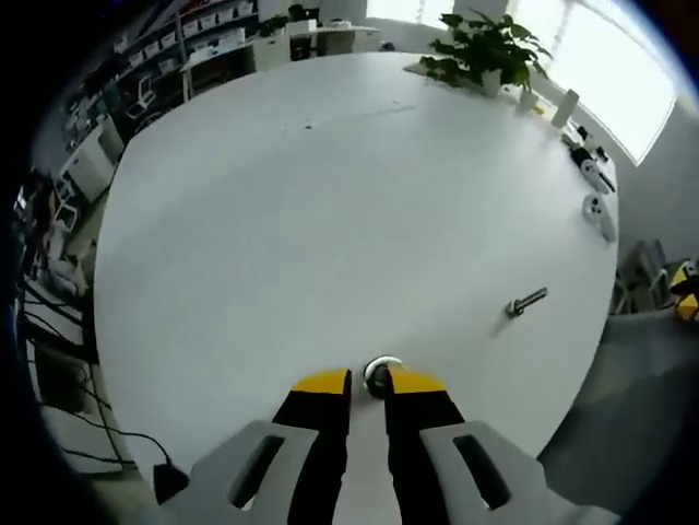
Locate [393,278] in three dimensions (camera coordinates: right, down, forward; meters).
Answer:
(0.030, 0.012, 0.230)

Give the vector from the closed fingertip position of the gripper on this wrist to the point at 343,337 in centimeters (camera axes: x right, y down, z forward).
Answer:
(-1.6, 1.3, 7.7)

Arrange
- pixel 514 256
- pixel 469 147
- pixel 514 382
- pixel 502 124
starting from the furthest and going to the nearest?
pixel 502 124 > pixel 469 147 > pixel 514 256 > pixel 514 382

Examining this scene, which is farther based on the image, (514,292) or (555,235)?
(555,235)

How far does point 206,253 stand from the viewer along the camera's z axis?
0.746 feet

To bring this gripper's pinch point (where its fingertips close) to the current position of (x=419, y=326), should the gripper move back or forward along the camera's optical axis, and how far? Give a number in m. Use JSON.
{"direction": "forward", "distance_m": 0.086}

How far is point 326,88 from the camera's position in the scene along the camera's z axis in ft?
1.47

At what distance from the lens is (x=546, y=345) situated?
0.669ft

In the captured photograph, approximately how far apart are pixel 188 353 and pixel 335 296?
0.17 m

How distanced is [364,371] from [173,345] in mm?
208

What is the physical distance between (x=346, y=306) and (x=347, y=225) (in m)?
0.09

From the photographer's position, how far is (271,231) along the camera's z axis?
245 millimetres

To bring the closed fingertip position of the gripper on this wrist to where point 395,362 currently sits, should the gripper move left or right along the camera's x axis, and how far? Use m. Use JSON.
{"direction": "right", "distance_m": 0.031}

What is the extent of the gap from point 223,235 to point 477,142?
469 millimetres

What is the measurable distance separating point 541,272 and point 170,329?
46.6 cm

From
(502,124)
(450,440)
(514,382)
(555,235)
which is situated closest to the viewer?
(450,440)

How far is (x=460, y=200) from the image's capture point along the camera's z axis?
289 millimetres

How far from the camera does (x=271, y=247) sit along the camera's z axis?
236 mm

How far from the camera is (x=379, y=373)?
0.596ft

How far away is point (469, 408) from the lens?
17.5 centimetres

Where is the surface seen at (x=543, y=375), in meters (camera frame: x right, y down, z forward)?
(0.211, 0.128, 0.187)

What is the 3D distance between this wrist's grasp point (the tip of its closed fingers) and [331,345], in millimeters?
80

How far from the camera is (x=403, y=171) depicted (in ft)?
1.00

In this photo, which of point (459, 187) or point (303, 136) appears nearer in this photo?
point (459, 187)

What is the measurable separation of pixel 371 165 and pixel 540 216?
11.45 inches

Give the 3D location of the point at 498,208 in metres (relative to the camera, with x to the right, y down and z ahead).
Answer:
(0.198, -0.085, 0.292)

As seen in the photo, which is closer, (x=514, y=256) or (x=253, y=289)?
(x=253, y=289)
